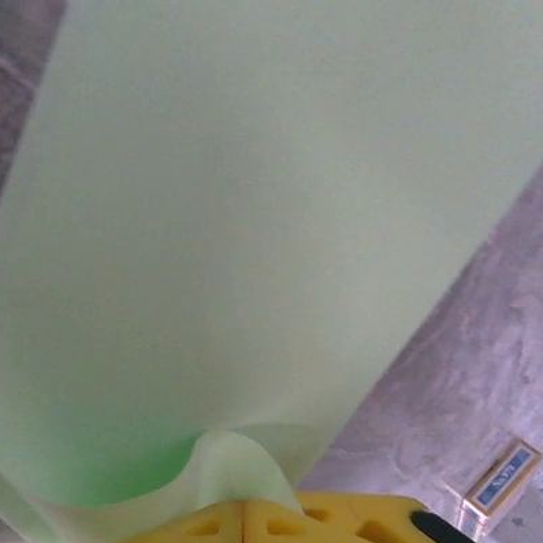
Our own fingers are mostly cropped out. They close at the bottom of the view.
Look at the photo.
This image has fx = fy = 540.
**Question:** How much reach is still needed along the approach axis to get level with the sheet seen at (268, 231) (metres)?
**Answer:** Around 0.012 m

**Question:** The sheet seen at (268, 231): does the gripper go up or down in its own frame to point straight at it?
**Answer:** Up

